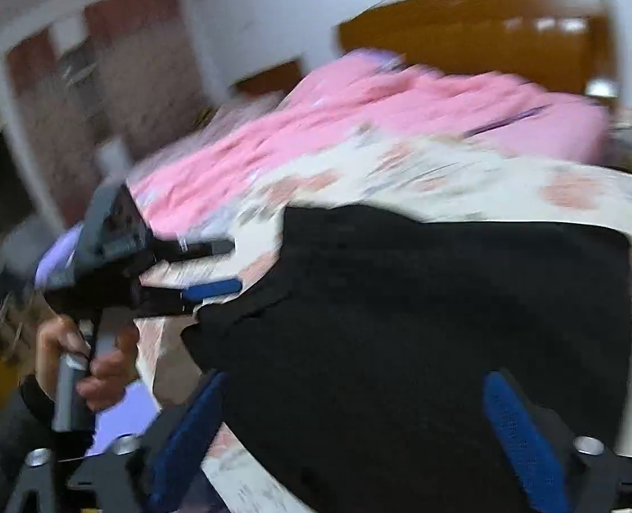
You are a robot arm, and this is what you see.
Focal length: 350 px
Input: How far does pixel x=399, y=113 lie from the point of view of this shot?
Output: 107.3 centimeters
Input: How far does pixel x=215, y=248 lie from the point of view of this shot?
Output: 26.3 centimeters
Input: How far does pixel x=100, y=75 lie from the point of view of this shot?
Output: 326.1 centimeters
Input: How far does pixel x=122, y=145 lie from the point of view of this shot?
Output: 363.0 centimeters
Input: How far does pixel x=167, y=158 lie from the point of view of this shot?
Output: 295.8 centimeters
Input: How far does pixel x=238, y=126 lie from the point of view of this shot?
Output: 288.7 centimeters
